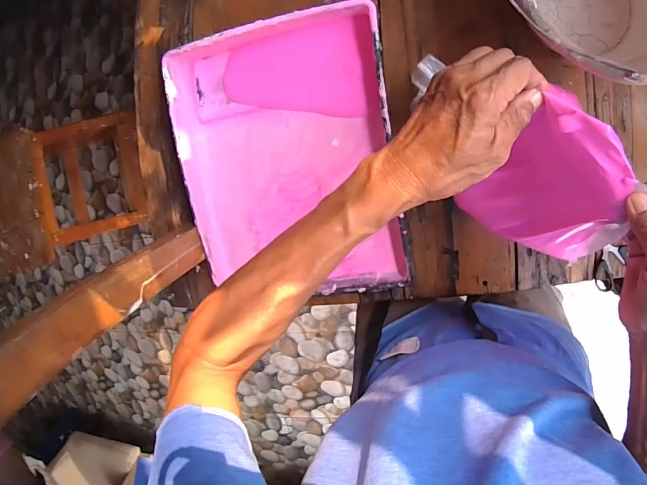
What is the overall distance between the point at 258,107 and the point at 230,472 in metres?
0.439

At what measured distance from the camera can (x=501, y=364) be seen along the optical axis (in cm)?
32.7

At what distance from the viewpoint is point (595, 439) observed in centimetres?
23.2

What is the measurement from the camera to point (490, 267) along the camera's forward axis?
1.727 feet

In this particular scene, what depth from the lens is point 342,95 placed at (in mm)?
487

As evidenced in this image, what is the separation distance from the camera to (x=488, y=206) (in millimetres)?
385

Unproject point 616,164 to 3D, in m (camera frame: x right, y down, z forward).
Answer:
(0.183, -0.051, 0.209)

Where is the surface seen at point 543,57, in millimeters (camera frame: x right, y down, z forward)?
(263, -238, 425)

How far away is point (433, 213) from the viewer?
0.526m

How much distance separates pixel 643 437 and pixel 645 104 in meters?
0.438

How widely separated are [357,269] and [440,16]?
1.149 ft

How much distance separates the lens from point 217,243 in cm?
58.1

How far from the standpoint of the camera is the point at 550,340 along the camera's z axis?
17.48 inches

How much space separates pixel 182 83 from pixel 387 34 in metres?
0.282

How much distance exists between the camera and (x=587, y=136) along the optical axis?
21.5 centimetres

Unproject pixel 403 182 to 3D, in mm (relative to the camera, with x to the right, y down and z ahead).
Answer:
(50, -38, 253)
